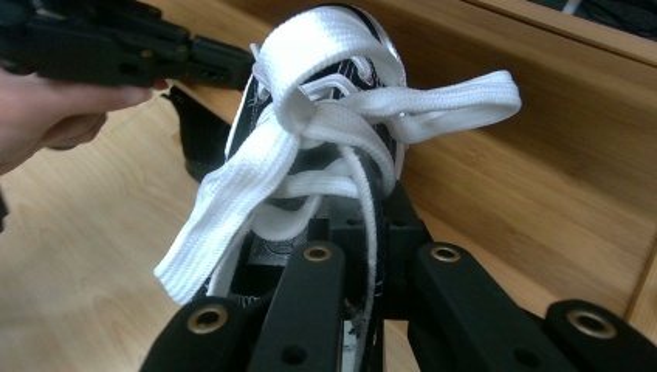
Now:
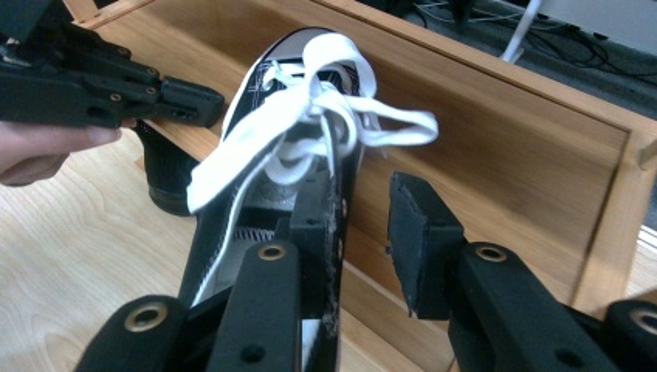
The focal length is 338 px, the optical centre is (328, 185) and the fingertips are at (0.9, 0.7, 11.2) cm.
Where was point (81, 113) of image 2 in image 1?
[114, 70]
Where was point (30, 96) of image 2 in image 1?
[65, 49]
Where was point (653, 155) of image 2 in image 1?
out of view
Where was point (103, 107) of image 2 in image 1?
[134, 64]
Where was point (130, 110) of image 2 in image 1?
[162, 69]
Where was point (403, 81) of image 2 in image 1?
[446, 39]
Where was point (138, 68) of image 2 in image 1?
[169, 28]
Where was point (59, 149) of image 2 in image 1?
[95, 108]
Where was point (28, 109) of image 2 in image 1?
[64, 64]
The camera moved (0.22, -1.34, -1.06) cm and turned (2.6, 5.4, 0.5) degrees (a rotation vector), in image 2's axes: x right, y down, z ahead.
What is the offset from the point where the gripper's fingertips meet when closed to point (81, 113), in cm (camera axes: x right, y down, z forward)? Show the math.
In image 1: (114, 70)
Lens distortion: small
With the camera's turn undone = (114, 70) rotated by (-2.6, -5.4, -0.5) degrees = (69, 82)
Parallax in y = 82 - 113 = -31 px
Pixels from centre = 82 - 185 = -103 px
Depth = (focal length × move down - pixels from centre × move ahead) / parallax = (338 × (-1.34) - (-103) × (-1.06)) / (-31) = (-452.92 - 109.18) / (-31) = -562.1 / (-31) = 18.1 cm
Right of the camera ≈ -13.4 cm
Down from the camera ≈ -3.9 cm
From the fingertips = (right, down, depth) - fingertips = (-13.4, -3.9, 18.1) - (0.9, 0.7, 11.2) = (-14.3, -4.6, 6.9) cm
Would closing now pinch that exact spot? no
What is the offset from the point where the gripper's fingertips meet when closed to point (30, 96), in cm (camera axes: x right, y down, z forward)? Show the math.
In image 1: (65, 49)
Lens distortion: small
With the camera's turn undone = (65, 49) rotated by (-2.6, -5.4, -0.5) degrees = (14, 59)
Parallax in y = 59 - 96 = -37 px
Pixels from centre = 59 - 185 = -126 px
Depth = (focal length × move down - pixels from centre × move ahead) / parallax = (338 × (-1.34) - (-126) × (-1.06)) / (-37) = (-452.92 - 133.56) / (-37) = -586.48 / (-37) = 15.9 cm
Right of the camera ≈ -14.2 cm
Down from the camera ≈ -4.2 cm
From the fingertips = (right, down, depth) - fingertips = (-14.2, -4.2, 15.9) - (0.9, 0.7, 11.2) = (-15.1, -4.9, 4.7) cm
Would closing now pinch that exact spot? no
